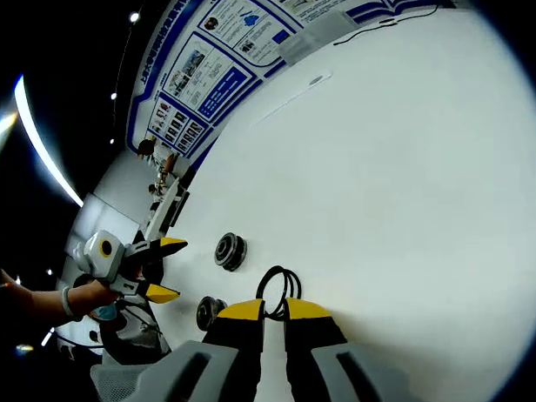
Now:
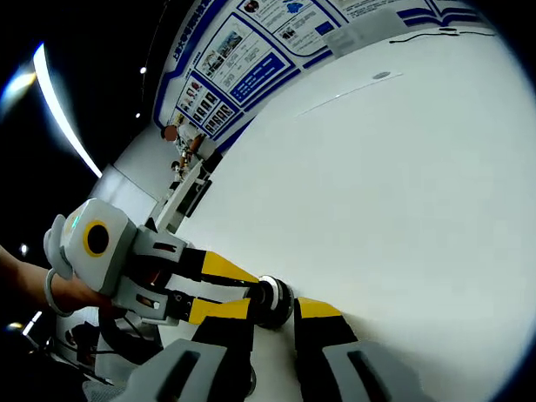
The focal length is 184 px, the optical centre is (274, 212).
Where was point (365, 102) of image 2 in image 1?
[302, 104]
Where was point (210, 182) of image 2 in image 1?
[187, 194]
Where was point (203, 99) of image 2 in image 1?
[173, 119]
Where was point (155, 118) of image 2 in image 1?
[128, 143]
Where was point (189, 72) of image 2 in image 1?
[157, 94]
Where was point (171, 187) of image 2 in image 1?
[152, 208]
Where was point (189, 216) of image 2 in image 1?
[173, 225]
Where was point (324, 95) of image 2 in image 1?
[275, 103]
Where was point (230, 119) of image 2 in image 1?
[200, 136]
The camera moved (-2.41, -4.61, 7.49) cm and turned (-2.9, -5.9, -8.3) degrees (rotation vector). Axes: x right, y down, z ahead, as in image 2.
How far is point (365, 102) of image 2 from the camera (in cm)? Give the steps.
Same point in image 1: (302, 104)
Lens distortion: too large to triangulate
Estimated depth: about 22.6 cm
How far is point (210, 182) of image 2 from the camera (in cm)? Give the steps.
Same point in image 1: (187, 194)
Lens distortion: too large to triangulate
Estimated depth: about 61.8 cm
